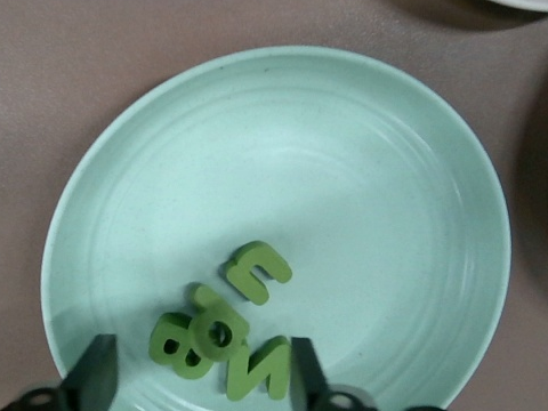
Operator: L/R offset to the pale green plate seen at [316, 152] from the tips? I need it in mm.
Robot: Right by 48 mm.
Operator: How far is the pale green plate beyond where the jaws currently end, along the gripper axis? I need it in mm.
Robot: 36 mm.
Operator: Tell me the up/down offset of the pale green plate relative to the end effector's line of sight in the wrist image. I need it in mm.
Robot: Up by 81 mm.
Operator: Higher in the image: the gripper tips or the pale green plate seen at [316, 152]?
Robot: The pale green plate seen at [316, 152].
